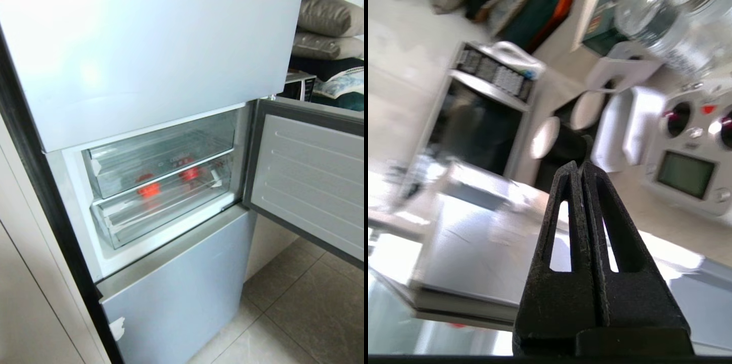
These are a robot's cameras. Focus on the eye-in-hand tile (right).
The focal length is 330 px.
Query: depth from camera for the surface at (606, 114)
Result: Estimated at 59.3 centimetres.
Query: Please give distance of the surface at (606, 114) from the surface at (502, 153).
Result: It's about 47.1 centimetres.
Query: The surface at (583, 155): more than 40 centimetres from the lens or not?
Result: yes
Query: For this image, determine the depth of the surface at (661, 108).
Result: The surface at (661, 108) sits about 55.4 centimetres away.
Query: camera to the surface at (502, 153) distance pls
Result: Roughly 99.3 centimetres from the viewpoint.
